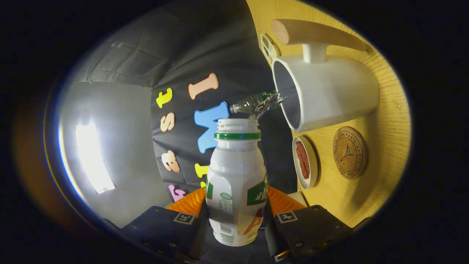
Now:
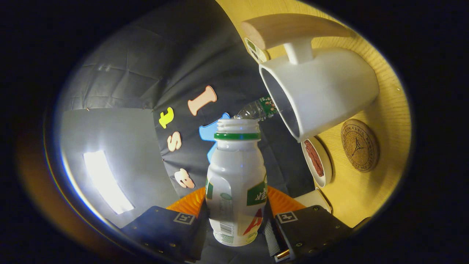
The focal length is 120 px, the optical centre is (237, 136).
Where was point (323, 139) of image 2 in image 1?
[315, 142]
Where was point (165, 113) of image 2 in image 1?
[163, 93]
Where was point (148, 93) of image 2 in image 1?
[152, 72]
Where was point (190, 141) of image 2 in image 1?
[183, 124]
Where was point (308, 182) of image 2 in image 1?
[291, 184]
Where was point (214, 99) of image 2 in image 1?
[215, 86]
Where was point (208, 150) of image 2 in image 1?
[199, 136]
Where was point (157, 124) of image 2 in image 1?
[154, 102]
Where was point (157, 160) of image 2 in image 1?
[146, 138]
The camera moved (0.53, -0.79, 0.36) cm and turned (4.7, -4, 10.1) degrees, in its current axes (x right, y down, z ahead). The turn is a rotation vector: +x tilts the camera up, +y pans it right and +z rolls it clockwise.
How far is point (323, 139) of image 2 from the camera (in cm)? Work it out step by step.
Match in image 1: (315, 142)
Lens distortion: too large to triangulate
Depth ≈ 24.3 cm
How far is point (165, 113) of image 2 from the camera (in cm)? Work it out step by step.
Match in image 1: (163, 93)
Lens distortion: too large to triangulate
Depth ≈ 110.4 cm
